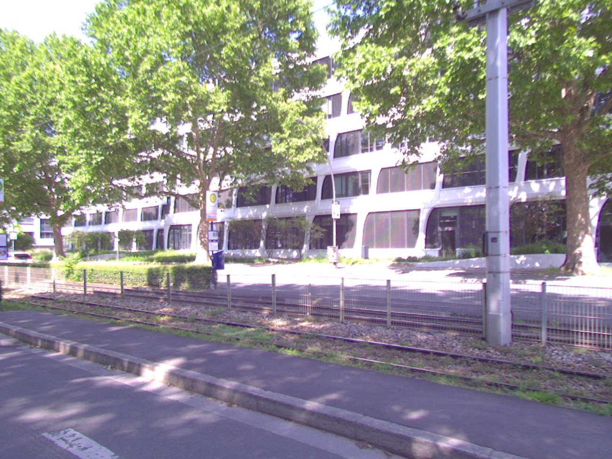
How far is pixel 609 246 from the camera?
29071 millimetres

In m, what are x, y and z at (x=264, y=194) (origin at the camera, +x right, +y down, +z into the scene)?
(-4.30, -3.45, 47.97)

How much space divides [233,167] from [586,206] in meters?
25.5

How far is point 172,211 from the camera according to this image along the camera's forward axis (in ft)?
190

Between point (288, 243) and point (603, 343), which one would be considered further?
point (288, 243)

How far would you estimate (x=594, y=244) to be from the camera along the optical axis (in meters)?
19.7

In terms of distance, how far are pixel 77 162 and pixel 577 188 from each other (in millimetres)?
35110

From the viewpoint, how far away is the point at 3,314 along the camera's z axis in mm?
10759

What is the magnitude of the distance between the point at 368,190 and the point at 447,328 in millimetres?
31938

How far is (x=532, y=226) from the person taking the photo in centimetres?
2685

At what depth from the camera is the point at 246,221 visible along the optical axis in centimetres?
4342

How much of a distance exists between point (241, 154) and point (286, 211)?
10.3 meters

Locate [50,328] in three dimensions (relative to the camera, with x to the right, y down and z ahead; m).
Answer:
(-4.93, 1.85, 8.86)

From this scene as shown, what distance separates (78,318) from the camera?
10.4 m

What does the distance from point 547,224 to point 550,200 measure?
1781 mm

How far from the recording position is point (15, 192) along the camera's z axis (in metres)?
53.7

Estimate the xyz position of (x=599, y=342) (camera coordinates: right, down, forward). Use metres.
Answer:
(4.37, 1.64, 7.06)

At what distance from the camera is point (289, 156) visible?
30.5 m

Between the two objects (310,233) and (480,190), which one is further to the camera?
(310,233)

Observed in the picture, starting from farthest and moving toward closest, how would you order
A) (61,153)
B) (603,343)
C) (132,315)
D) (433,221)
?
1. (61,153)
2. (433,221)
3. (132,315)
4. (603,343)

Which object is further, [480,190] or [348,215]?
[348,215]

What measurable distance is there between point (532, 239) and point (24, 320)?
2535cm

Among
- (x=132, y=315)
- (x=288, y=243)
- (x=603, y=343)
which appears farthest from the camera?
(x=288, y=243)
